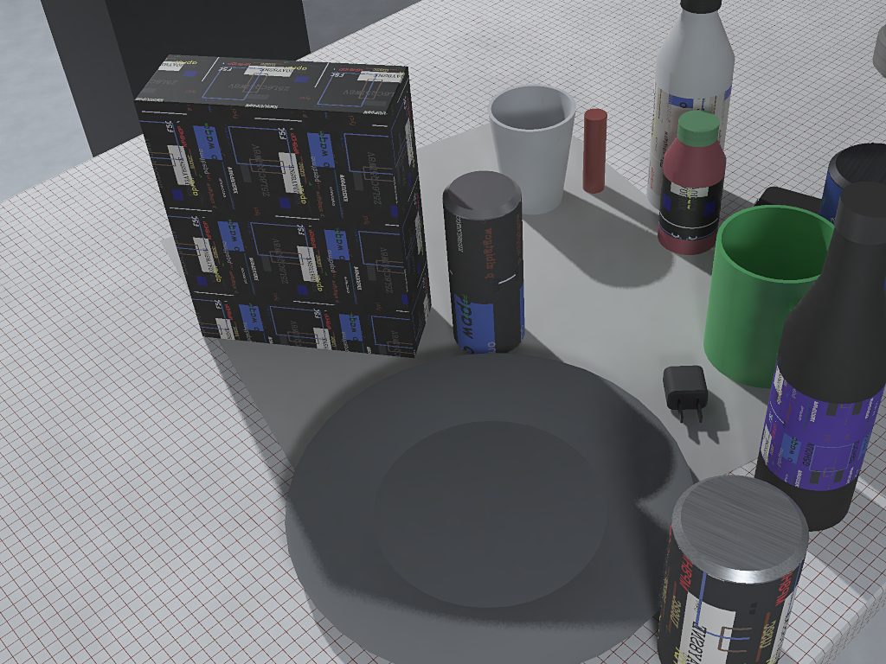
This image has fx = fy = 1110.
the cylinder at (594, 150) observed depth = 92.5 cm
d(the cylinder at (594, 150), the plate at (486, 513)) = 35.7 cm
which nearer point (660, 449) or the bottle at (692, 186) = Point (660, 449)
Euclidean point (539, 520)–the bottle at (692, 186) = 29.7 cm
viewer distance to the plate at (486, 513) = 70.9 cm
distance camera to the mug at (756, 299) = 72.8 cm
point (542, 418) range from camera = 76.2 cm
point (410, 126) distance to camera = 74.3 cm
